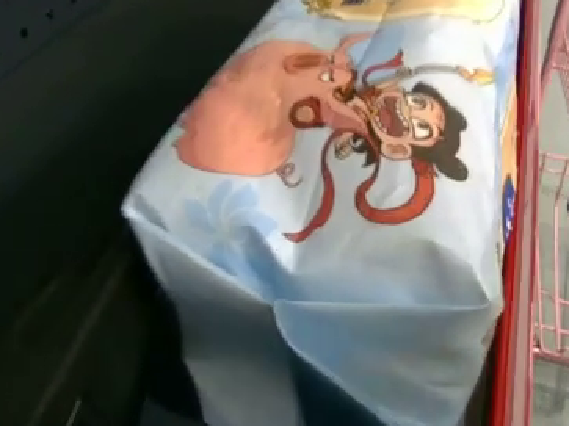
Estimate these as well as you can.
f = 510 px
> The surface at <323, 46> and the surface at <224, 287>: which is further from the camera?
My answer is the surface at <323, 46>.
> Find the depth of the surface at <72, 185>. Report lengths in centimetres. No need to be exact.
Estimated at 25 cm.
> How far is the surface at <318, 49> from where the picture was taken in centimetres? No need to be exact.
Around 13 cm.
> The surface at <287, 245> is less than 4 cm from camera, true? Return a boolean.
False
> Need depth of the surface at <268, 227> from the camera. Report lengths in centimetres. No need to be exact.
Depth: 9 cm.
